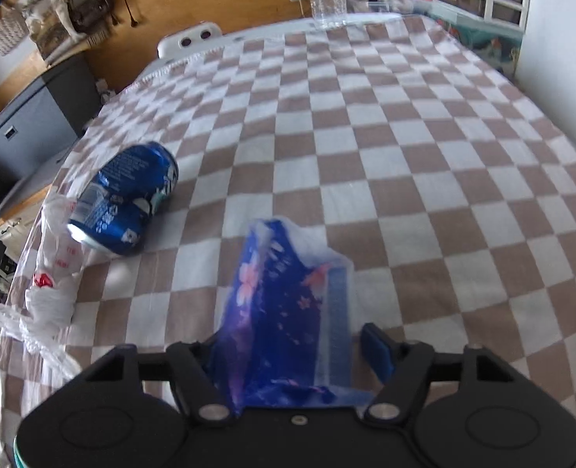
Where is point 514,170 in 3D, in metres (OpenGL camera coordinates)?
(0.202, 0.062, -0.199)

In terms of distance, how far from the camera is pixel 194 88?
39.3cm

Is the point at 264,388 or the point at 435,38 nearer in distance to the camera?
the point at 264,388

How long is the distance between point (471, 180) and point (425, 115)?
0.099 metres

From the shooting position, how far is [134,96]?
17.85 inches

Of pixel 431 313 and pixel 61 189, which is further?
pixel 61 189

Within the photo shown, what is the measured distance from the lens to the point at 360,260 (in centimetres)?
17.8

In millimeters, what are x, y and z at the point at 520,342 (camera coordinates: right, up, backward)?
(139, -62, -123)

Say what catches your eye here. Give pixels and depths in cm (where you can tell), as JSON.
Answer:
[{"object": "crushed blue can", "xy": [124, 197], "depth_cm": 20.1}, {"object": "white plastic bag", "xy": [50, 295]}, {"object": "blue flowered wrapper", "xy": [288, 310]}]

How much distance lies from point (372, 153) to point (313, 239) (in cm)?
10.0

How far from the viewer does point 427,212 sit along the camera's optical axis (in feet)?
0.622

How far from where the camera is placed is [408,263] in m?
0.170

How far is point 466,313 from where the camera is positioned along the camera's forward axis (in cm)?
14.3

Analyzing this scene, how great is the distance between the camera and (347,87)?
1.018 feet

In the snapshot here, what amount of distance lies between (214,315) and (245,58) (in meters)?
0.428

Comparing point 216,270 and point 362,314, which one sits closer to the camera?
point 362,314

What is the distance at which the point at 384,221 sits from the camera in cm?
19.2

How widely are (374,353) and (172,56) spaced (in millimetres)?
789
